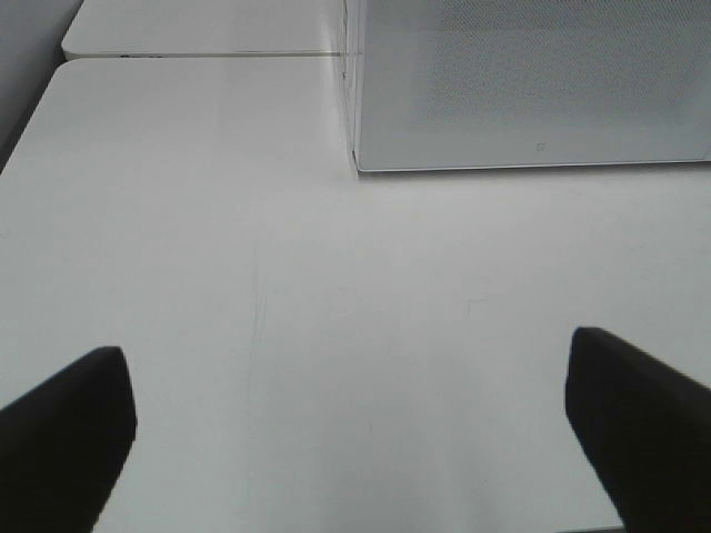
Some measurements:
finger-to-microwave at pixel (460,83) gap: 0.40 meters
